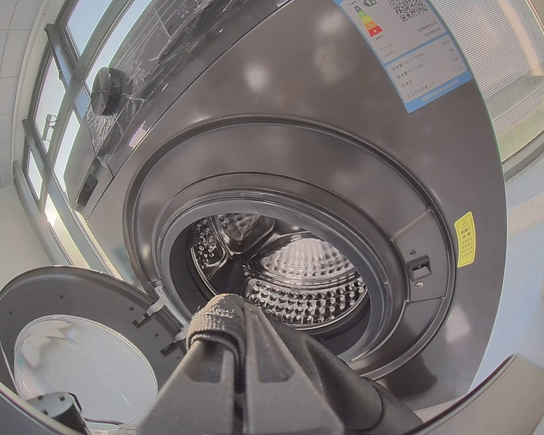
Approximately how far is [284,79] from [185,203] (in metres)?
0.16

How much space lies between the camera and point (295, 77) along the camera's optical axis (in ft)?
0.42

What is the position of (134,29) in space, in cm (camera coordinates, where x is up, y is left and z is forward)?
(20.1, 13.8, 12.4)

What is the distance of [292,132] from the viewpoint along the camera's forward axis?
0.493 feet

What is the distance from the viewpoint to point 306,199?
0.18 meters

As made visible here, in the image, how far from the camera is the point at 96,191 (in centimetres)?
24.4

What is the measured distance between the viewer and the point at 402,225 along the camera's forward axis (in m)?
0.16

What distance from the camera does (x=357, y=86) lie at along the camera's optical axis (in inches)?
4.74

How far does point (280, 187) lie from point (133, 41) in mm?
221

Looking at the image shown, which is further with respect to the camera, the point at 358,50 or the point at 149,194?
the point at 149,194

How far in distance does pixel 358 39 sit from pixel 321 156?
92 mm

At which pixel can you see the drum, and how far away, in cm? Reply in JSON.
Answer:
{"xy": [281, 266], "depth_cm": 57.8}

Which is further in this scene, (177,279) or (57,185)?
(57,185)

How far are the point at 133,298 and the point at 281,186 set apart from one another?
1.027 feet

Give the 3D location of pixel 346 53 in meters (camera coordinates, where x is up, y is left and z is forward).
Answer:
(0.111, -0.057, 0.111)

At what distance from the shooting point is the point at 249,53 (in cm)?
12.3

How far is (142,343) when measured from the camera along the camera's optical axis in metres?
0.28

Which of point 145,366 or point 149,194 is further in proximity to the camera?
point 145,366
